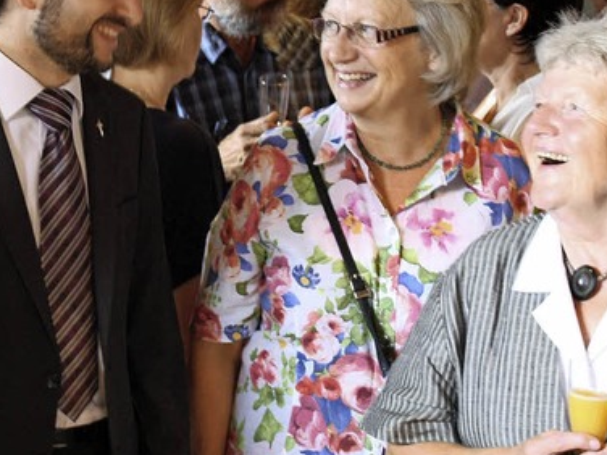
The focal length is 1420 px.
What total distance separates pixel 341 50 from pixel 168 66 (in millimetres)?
582

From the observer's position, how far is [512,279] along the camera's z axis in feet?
8.19

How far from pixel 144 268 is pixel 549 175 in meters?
0.77

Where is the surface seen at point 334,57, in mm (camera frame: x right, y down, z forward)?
(62, -333, 2766)

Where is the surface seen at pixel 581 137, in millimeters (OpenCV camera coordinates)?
(473, -152, 2426)

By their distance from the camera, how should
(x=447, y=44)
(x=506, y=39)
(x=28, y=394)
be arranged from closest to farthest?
(x=28, y=394) → (x=447, y=44) → (x=506, y=39)

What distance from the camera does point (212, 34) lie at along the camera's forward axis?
4.49 metres

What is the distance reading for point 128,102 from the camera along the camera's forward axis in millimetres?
2716

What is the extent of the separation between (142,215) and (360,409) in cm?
56

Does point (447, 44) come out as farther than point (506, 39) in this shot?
No

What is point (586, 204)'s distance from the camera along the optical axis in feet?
7.97

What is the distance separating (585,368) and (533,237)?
26 cm

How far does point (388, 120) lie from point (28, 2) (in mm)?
752

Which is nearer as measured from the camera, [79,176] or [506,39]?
[79,176]

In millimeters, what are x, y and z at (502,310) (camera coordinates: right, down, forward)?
(347, 145, 2492)

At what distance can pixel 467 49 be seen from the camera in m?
2.85

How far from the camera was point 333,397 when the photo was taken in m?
2.74

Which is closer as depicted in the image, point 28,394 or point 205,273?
point 28,394

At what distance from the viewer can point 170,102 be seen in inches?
171

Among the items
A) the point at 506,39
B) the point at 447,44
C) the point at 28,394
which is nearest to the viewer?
the point at 28,394

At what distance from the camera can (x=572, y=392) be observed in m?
2.25

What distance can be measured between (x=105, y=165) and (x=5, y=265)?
0.99 ft

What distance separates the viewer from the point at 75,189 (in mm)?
2523
